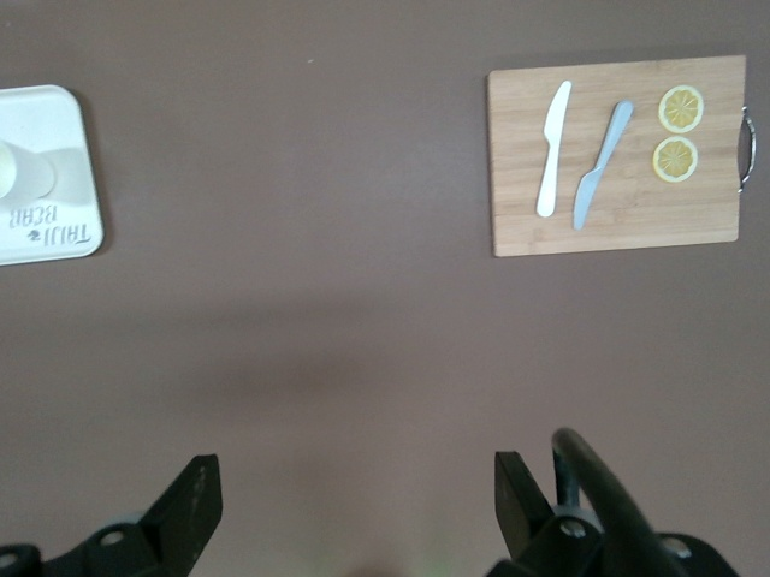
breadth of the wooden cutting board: 13 inches.
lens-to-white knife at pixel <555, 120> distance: 23 inches.
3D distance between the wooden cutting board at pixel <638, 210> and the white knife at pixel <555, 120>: 6 inches.
